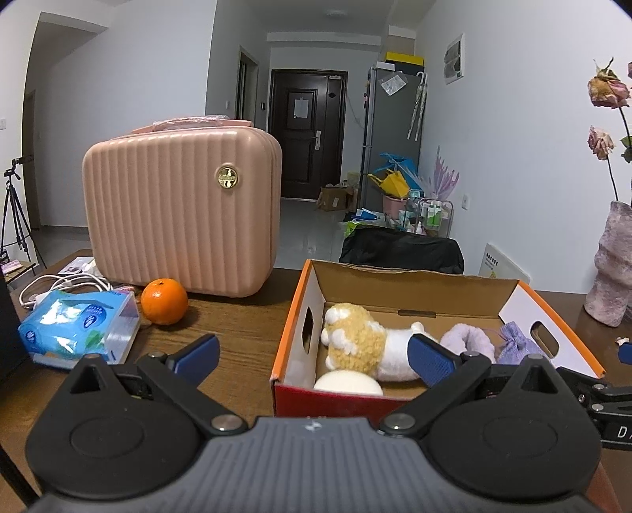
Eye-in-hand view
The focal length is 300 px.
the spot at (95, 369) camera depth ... 7.3 centimetres
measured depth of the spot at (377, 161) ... 269.1 centimetres
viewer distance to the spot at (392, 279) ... 38.9 centimetres
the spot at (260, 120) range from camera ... 385.7 centimetres
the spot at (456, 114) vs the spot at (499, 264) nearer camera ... the spot at (499, 264)
